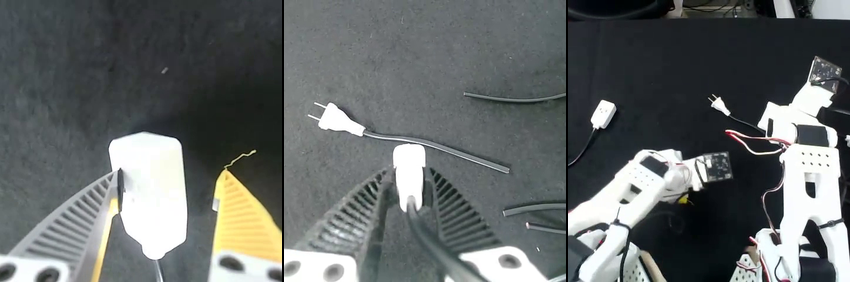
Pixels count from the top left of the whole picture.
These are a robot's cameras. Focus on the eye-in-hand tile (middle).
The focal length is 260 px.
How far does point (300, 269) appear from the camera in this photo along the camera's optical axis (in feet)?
0.25

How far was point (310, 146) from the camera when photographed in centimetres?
25.2

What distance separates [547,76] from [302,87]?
22.2 centimetres

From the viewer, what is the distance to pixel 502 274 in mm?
77

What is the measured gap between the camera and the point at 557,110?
203 mm

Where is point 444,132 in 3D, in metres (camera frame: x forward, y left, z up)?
(0.222, -0.017, 0.007)

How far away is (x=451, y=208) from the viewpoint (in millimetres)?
103

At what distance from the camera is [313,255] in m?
0.08

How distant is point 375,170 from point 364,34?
0.416 feet

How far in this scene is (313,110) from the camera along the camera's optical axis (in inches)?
10.05

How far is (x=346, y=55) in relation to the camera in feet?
0.83

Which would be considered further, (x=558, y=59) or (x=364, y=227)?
(x=558, y=59)

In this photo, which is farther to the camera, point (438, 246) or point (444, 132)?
point (444, 132)

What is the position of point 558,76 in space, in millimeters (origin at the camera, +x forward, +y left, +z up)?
(206, -104, 51)

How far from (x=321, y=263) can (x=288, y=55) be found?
249 mm

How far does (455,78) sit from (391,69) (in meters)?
0.06

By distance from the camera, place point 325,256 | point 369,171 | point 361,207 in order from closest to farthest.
point 325,256
point 361,207
point 369,171
